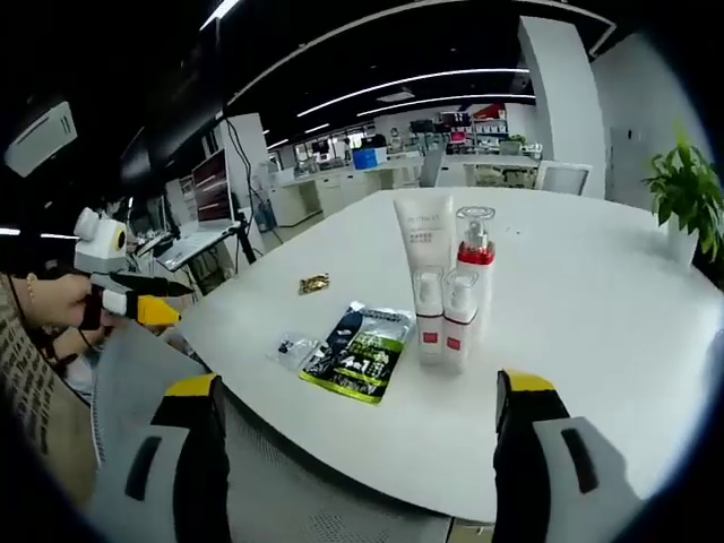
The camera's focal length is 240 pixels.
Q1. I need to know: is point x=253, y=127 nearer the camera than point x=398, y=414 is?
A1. no

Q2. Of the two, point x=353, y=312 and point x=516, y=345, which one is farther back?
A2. point x=353, y=312

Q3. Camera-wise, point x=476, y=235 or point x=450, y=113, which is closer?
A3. point x=476, y=235

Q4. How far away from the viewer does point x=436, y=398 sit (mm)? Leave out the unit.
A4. 216

